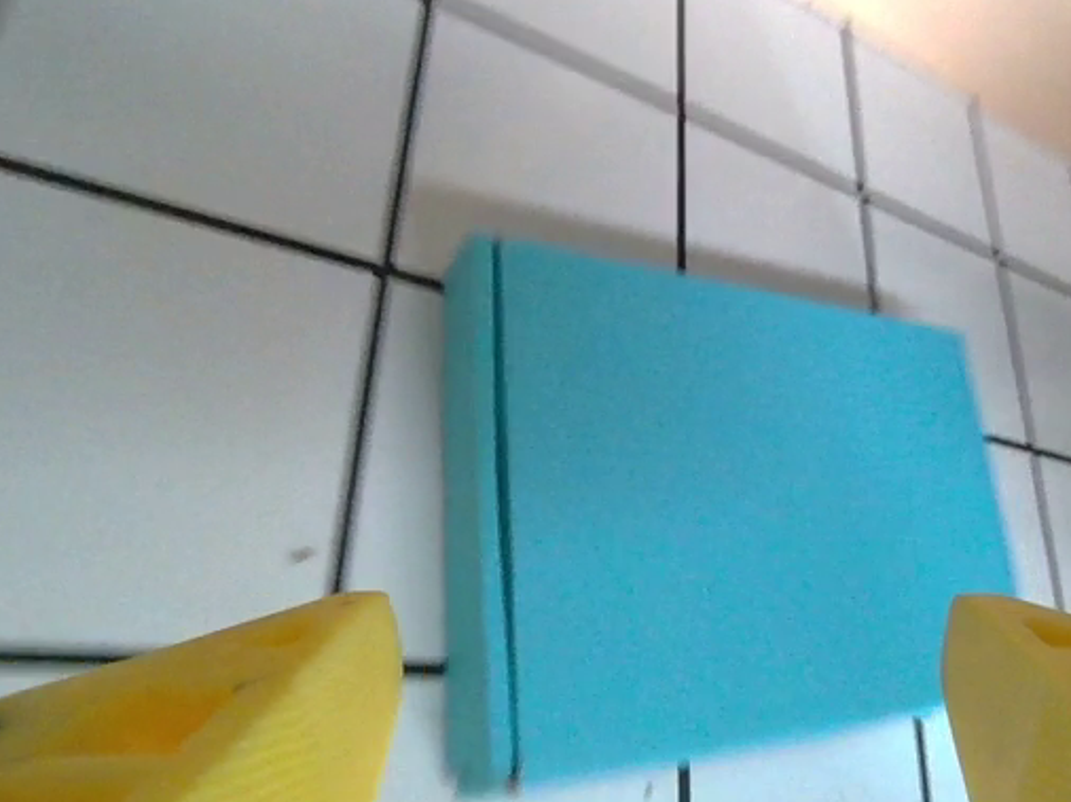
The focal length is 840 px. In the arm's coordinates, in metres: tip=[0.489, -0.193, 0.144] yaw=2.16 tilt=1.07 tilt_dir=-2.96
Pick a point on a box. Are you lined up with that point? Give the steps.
Box: pixel (724, 519)
Spot straight below the gripper: (330, 696)
Error right in the picture: about 0.089 m
Error up in the picture: about 0.047 m
Picture right, in the arm's axes = (cos(yaw), sin(yaw)) = (cos(2.16), sin(2.16)) = (-0.556, 0.831)
Picture up, in the arm's axes = (-sin(yaw), cos(yaw)) = (-0.831, -0.556)
Move = error right * picture right + error up * picture up = 0.089 * (-0.556, 0.831) + 0.047 * (-0.831, -0.556) = (-0.089, 0.048) m
Goal = tip + move = (0.489, -0.193) + (-0.089, 0.048) = (0.400, -0.145) m
Distance to move = sqrt((-0.089)^2 + 0.048^2) = 0.101 m
Lined up (within 0.02 m)? 0.101 >= 0.02, so no
